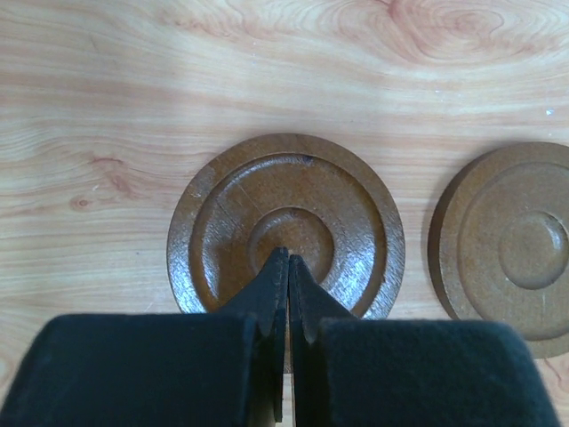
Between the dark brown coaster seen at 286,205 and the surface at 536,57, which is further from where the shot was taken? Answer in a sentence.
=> Of the surface at 536,57 and the dark brown coaster seen at 286,205, the one sitting further away is the surface at 536,57.
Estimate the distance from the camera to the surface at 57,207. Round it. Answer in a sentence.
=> Seen from the camera, the surface at 57,207 lies at a depth of 0.16 metres.
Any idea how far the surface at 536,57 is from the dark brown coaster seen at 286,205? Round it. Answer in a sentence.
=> Measured in 3D, the distance from the surface at 536,57 to the dark brown coaster seen at 286,205 is 0.16 metres.
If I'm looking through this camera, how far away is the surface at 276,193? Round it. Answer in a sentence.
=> In this image, the depth of the surface at 276,193 is roughly 0.16 metres.
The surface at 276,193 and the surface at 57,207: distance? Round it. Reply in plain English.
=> Straight-line distance, the surface at 276,193 to the surface at 57,207: 0.10 metres.
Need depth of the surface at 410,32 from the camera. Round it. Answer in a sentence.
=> From the lens, the surface at 410,32 is about 0.18 metres away.
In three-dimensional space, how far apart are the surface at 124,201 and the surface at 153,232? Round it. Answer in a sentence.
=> In the real scene, the surface at 124,201 and the surface at 153,232 are separated by 0.02 metres, point to point.
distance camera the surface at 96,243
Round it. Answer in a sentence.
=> Along the camera's viewing axis, the surface at 96,243 is 0.16 metres out.
